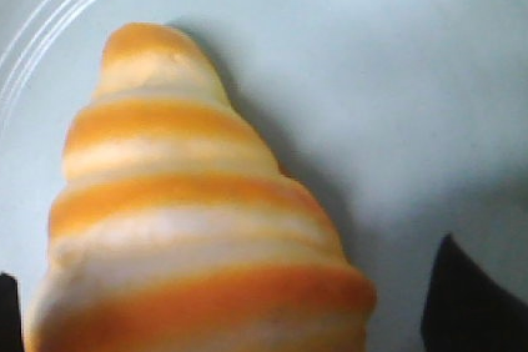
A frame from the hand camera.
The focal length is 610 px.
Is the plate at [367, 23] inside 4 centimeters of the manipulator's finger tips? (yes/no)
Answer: No
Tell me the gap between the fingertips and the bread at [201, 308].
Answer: 0.6 centimeters
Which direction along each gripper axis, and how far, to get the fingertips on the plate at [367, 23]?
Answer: Right: 3.9 centimeters; up: 4.4 centimeters; forward: 6.8 centimeters
